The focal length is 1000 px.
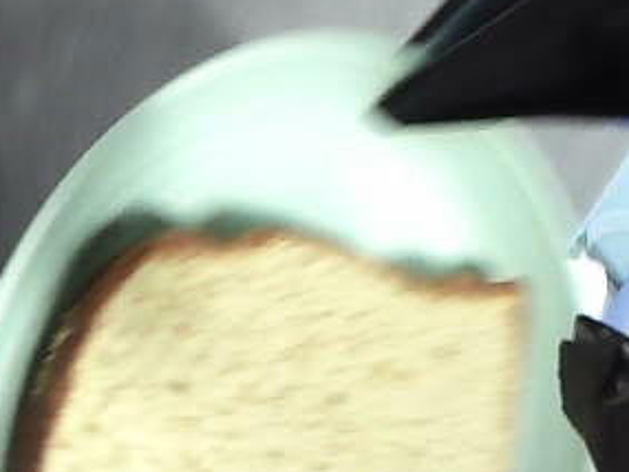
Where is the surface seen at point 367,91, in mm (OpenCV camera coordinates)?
(13, -37, 254)

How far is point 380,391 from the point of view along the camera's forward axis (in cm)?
24.9

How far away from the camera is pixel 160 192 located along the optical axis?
231mm

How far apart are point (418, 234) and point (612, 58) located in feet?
0.22

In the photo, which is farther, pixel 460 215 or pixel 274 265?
pixel 460 215

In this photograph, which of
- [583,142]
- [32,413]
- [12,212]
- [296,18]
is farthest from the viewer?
[583,142]

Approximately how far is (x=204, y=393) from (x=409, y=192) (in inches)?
3.03

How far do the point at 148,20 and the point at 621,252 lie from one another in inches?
9.70

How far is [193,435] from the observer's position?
0.23 metres

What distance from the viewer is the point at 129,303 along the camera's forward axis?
0.731 ft

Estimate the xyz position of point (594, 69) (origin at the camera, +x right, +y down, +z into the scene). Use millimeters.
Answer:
(62, -37, 225)

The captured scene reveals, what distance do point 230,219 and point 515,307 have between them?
0.268 feet

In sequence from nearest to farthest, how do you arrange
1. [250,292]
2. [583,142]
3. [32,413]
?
[32,413]
[250,292]
[583,142]

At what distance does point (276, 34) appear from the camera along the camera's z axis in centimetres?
40.9

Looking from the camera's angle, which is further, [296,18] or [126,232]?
[296,18]

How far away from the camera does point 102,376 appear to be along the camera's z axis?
218mm

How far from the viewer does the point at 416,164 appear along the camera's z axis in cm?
26.4

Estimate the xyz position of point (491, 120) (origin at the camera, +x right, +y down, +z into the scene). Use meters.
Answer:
(0.043, -0.028, 0.247)

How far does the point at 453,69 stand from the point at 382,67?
0.02 metres

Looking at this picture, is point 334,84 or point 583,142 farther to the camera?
point 583,142

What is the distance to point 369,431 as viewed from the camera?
0.808 ft

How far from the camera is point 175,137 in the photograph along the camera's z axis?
0.754 ft

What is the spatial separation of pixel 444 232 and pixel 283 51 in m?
0.07
